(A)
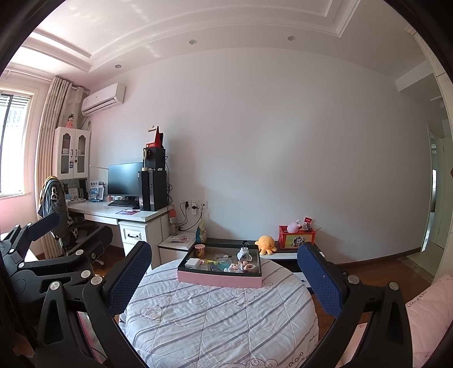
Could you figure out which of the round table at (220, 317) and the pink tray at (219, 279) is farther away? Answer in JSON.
{"estimate": "pink tray"}
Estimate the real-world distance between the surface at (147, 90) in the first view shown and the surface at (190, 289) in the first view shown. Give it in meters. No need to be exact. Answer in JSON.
{"estimate_m": 2.19}
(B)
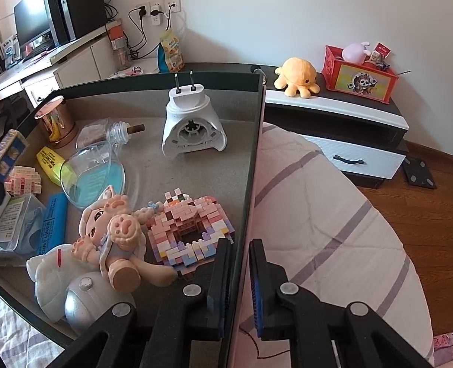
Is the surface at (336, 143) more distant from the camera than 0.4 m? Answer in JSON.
{"estimate": true}
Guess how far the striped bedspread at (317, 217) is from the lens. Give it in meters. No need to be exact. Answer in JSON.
{"estimate_m": 0.16}
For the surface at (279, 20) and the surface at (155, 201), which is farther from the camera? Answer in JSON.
{"estimate": "surface at (279, 20)"}
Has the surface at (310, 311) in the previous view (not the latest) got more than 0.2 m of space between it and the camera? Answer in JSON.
{"estimate": true}
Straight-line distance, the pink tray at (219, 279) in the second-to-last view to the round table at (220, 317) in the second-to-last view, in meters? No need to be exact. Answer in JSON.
{"estimate_m": 0.15}
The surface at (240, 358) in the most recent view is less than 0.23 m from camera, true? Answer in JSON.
{"estimate": true}
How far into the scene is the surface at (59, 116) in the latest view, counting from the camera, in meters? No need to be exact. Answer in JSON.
{"estimate_m": 0.21}
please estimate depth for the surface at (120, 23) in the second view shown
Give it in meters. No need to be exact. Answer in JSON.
{"estimate_m": 0.93}
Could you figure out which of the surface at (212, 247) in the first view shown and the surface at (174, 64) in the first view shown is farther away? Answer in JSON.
{"estimate": "surface at (174, 64) in the first view shown"}
